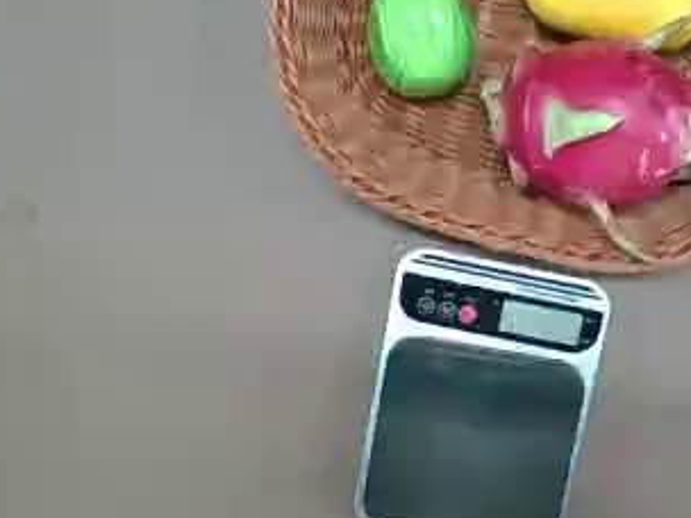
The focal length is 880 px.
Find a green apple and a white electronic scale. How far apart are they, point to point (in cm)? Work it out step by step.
Green apple: at (419, 32), depth ≈ 52.0 cm
White electronic scale: at (476, 416), depth ≈ 61.2 cm
Difference across the image ≈ 24.0 cm
Depth difference = 61.2 − 52.0 = 9.2 cm
Distance = √(difference across the image² + depth difference²) = √(24.0² + 9.2²) = 25.7 cm
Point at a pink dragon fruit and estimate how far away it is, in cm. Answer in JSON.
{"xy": [601, 126], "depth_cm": 47.7}
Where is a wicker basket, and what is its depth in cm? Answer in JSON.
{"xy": [326, 112], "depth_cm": 57.2}
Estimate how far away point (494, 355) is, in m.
0.608
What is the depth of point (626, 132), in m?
0.483
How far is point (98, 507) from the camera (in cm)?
65.7
